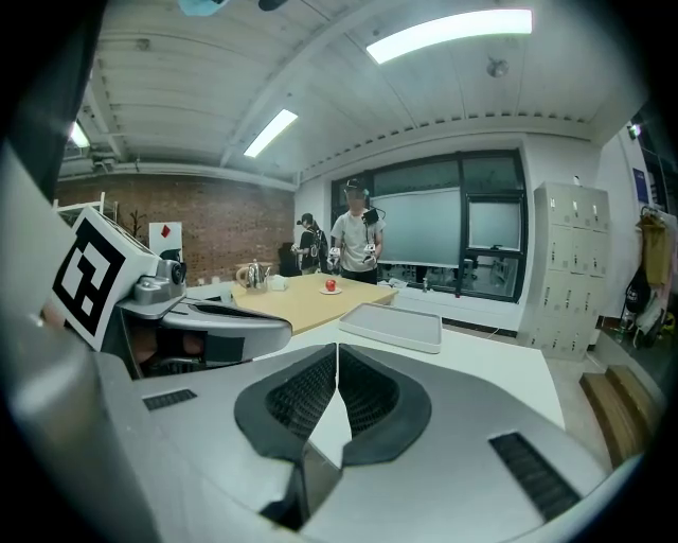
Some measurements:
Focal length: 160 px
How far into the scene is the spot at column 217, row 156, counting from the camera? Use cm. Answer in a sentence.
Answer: From the viewpoint of this photo, the spot at column 217, row 156 is 222.7 centimeters away.
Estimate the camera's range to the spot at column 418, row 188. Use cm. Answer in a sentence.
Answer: From the viewpoint of this photo, the spot at column 418, row 188 is 239.4 centimeters away.
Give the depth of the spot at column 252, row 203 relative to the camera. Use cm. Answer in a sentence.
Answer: The estimated depth of the spot at column 252, row 203 from the camera is 317.3 centimeters.
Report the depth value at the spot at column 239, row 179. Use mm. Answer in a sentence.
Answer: In this image, the depth of the spot at column 239, row 179 is roughly 2750 millimeters.
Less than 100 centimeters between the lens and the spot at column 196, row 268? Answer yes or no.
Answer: No
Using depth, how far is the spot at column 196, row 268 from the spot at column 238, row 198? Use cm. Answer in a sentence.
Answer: The estimated distance from the spot at column 238, row 198 to the spot at column 196, row 268 is 167.0 centimeters.
